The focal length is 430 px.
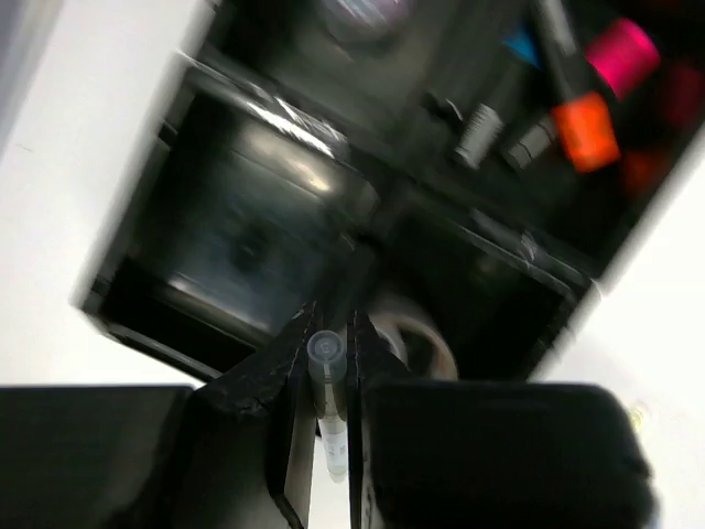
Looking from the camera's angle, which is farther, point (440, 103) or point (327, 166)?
point (327, 166)

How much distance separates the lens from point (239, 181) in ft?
0.952

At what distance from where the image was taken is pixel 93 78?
0.915 feet

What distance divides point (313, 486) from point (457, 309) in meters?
0.229

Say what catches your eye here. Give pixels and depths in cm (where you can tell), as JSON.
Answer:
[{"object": "pink highlighter", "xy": [622, 55], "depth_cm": 26.0}, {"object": "orange highlighter", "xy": [584, 130], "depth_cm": 25.6}, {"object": "blue highlighter", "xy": [518, 46], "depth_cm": 26.0}, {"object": "thin clear pen", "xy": [331, 430]}]

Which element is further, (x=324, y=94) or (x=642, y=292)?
(x=642, y=292)

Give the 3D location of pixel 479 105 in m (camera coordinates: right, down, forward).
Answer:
(0.079, -0.101, 0.266)

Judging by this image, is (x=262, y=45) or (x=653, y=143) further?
(x=262, y=45)

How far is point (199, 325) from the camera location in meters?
0.307

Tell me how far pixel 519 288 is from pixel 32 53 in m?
0.352

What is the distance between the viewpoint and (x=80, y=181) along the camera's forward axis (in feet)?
0.960

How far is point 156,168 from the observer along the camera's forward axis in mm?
218

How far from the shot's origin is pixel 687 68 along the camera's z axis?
0.244m

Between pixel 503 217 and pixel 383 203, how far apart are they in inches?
2.46

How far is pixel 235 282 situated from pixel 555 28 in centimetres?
25.4

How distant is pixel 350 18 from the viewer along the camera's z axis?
23.1 cm

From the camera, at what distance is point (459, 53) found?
204mm

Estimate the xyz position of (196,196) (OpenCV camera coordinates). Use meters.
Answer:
(-0.105, -0.048, 0.290)
